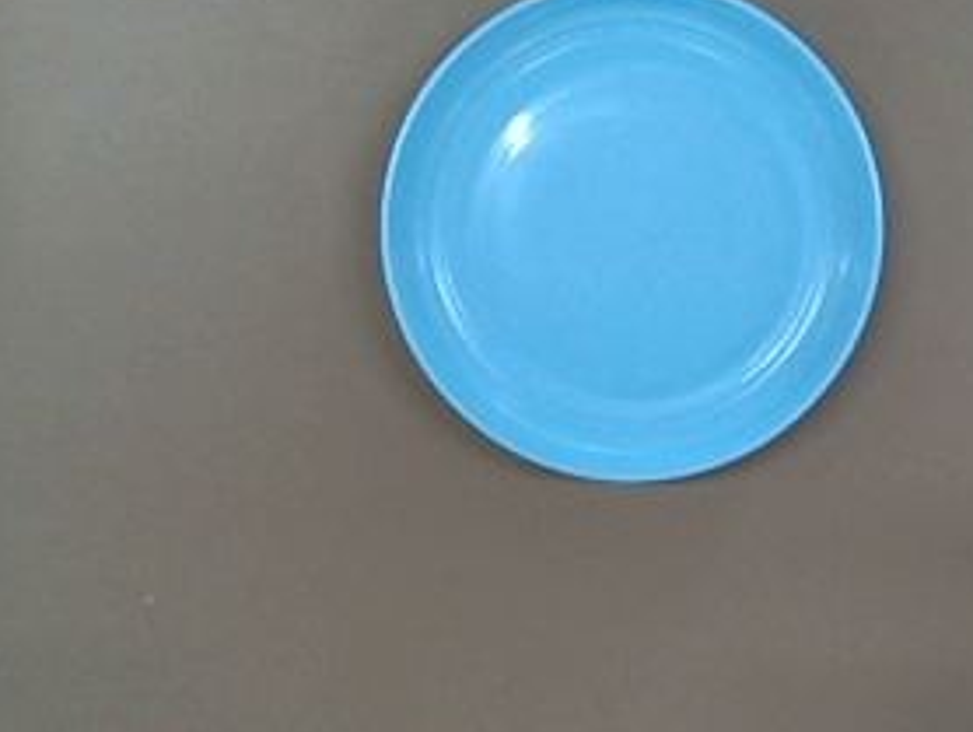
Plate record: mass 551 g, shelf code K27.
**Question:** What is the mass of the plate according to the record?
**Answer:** The record gives the plate's mass as 551 g.

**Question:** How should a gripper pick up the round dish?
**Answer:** Grasp it gently by the rim and keep it level as you lift.

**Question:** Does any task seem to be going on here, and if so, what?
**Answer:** No clear task under way

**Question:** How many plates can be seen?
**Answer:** Just one

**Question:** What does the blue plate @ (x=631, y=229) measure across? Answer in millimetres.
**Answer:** ~201 mm

